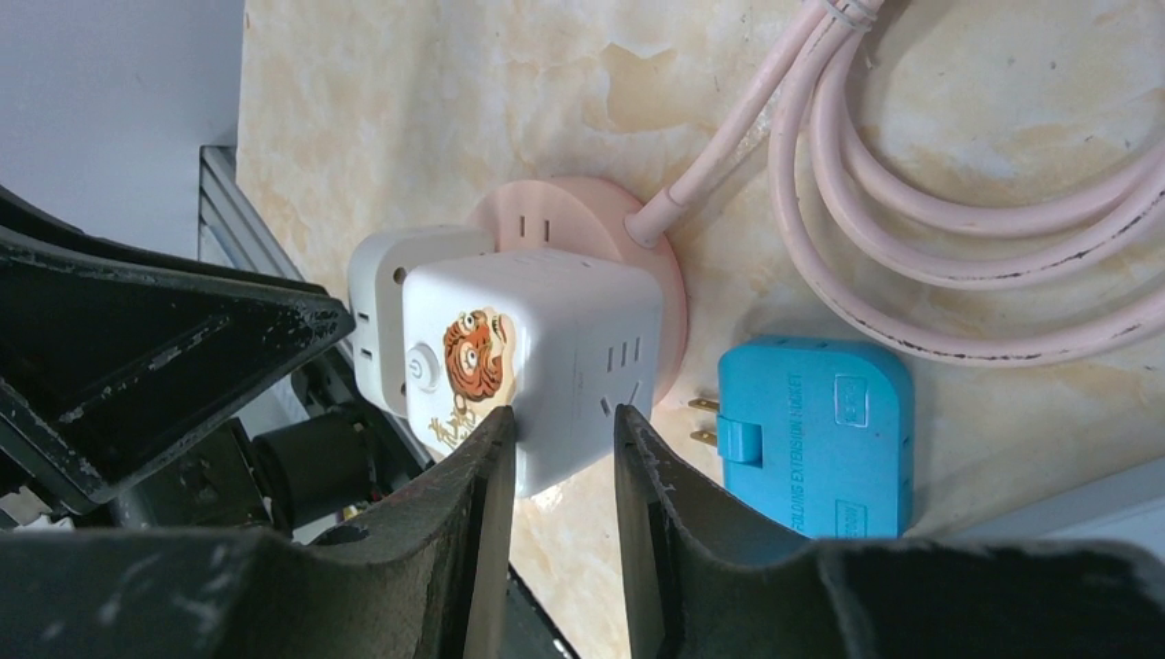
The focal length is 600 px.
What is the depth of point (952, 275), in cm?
14.4
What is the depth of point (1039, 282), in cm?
13.4
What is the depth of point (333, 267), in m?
0.390
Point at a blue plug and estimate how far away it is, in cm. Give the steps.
Position in the image: (815, 419)
Edges: (715, 437), (911, 437)
Apparent span = 911 - 715 = 196 px
True span ≈ 5.7 cm
Depth = focal length · true span / apparent span = 600 · 5.7 / 196 = 17.4 cm
